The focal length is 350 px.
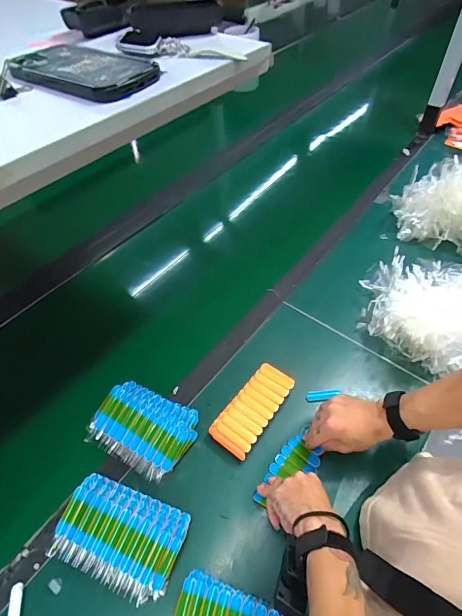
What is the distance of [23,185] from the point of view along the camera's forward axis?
0.274 m

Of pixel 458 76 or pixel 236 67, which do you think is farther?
pixel 458 76

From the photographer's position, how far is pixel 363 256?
88.0 centimetres

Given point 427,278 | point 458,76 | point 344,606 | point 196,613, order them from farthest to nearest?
1. point 458,76
2. point 427,278
3. point 196,613
4. point 344,606

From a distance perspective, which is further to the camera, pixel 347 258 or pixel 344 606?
pixel 347 258

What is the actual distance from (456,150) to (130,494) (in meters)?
1.448

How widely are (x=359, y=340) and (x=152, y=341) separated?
90.6cm

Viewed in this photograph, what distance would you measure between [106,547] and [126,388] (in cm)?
23.7

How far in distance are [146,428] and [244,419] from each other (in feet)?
0.527

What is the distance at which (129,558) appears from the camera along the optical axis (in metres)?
0.464

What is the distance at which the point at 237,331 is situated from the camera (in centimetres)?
72.7

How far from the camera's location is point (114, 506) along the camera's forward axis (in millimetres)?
497

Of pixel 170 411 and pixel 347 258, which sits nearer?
pixel 170 411

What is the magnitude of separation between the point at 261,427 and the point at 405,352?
33.5cm

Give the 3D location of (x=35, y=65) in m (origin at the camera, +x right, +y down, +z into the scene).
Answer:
(-0.197, -0.244, 0.356)

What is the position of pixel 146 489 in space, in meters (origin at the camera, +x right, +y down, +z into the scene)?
(-0.128, 0.273, 0.533)

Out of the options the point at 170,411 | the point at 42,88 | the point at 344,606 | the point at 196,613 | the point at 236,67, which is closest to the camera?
the point at 344,606

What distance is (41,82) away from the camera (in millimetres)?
344

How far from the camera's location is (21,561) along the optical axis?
1.635 ft

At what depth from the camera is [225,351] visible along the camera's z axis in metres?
0.710

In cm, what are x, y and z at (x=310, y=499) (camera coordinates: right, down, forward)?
(9.7, 23.3, 42.9)

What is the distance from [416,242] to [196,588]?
0.862 meters

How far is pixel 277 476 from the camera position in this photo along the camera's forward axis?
538 mm
